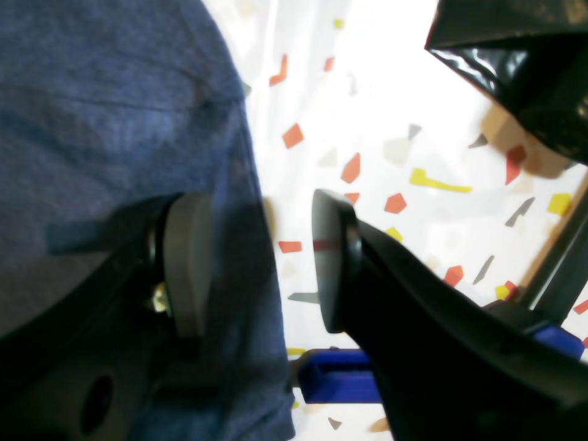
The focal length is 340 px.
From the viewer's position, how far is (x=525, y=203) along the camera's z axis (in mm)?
149

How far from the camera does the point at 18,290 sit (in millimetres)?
112

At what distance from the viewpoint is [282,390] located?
14.4 centimetres

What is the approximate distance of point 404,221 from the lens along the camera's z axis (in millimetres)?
137

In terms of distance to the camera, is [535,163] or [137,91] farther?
[535,163]

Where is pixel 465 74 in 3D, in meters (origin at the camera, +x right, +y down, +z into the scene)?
(0.061, -0.053, 0.129)

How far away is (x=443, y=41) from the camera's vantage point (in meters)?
0.12

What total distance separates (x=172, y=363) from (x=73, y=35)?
121 mm

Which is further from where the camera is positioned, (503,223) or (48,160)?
(503,223)

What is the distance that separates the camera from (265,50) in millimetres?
110

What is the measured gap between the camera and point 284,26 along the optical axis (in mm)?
110

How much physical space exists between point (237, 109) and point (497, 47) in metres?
0.10

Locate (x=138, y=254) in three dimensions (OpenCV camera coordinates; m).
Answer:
(-0.037, 0.008, 0.077)

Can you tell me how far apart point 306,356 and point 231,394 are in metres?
0.04

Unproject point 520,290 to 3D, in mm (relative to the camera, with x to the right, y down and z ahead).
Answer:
(100, 31, 161)

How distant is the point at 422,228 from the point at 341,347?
60 millimetres

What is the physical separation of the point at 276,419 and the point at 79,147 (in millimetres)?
136

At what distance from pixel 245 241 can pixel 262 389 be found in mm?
66

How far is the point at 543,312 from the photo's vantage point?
153 millimetres

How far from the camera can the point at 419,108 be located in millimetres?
128
